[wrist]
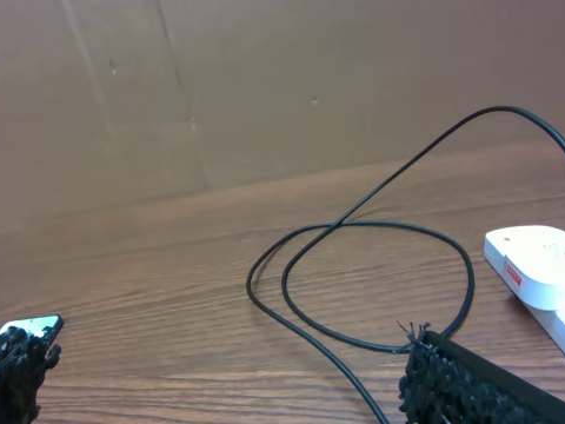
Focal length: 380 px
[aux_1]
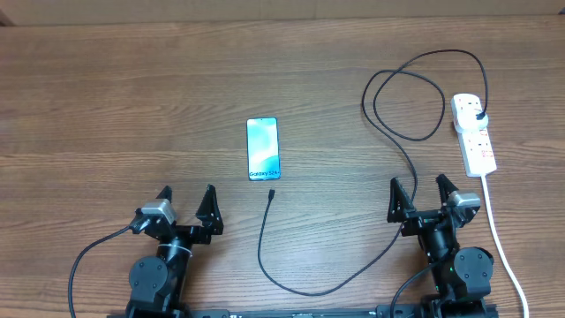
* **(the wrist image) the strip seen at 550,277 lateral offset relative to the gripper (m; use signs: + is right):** 0.215
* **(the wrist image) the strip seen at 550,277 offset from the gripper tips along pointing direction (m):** 0.142
